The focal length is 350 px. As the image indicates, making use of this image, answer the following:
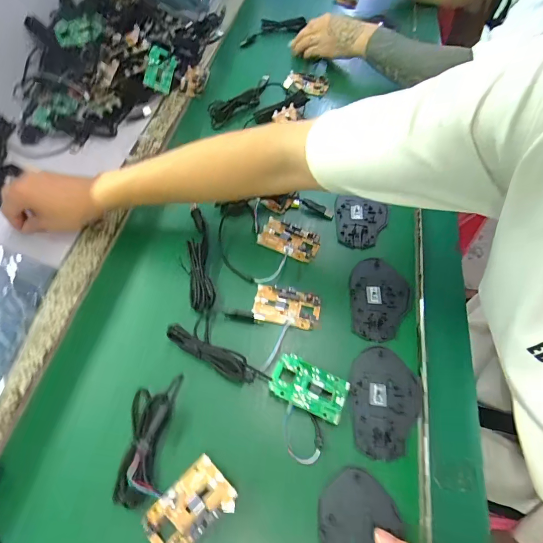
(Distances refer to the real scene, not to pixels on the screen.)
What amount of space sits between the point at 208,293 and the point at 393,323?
0.224 metres

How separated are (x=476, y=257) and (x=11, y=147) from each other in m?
1.528

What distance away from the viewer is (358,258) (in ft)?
1.627

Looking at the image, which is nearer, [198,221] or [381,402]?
[381,402]

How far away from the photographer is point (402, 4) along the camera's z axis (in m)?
0.814

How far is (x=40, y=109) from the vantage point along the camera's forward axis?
61.3 cm

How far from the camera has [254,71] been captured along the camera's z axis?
86.1 centimetres

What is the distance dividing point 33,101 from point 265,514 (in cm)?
75.8

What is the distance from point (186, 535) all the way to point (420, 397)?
0.259 m

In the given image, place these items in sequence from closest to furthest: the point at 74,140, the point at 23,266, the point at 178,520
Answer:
the point at 178,520 < the point at 23,266 < the point at 74,140

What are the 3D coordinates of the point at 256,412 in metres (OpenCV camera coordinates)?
(-0.018, 0.163, 0.400)

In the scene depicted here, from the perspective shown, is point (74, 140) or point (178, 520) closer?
point (178, 520)

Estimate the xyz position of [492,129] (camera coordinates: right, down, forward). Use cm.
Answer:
(15.1, -9.7, 23.6)

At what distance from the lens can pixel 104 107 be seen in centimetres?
57.2

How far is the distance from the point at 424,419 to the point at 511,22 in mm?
592

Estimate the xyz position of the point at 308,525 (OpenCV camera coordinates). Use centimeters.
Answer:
(3.6, 24.7, 33.6)

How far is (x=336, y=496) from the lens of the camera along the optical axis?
32.1 cm

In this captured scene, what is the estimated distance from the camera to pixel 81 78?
62.1cm

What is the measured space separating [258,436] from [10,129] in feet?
2.162

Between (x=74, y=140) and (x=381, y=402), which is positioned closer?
(x=381, y=402)

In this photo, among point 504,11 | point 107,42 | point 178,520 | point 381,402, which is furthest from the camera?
point 504,11

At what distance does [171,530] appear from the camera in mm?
303

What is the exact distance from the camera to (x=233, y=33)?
776mm
